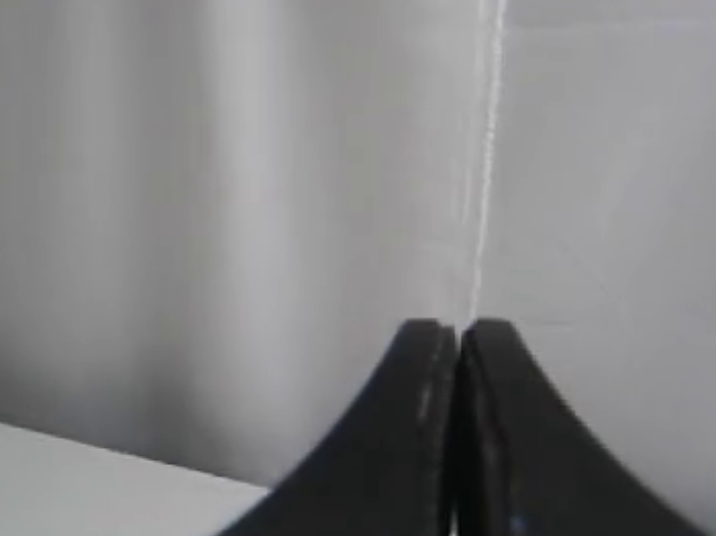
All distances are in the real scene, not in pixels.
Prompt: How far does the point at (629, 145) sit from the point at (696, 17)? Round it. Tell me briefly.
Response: Roughly 0.11 metres.

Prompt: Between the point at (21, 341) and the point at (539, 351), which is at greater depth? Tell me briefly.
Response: The point at (21, 341) is the farther one.

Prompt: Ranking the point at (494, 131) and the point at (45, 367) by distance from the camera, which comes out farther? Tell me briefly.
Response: The point at (45, 367) lies farther out.

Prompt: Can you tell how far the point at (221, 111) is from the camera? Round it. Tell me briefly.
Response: Somewhere near 0.91 metres.

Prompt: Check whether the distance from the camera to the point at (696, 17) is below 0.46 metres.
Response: No.

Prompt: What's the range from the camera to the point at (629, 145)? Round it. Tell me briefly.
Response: Maybe 0.76 metres.

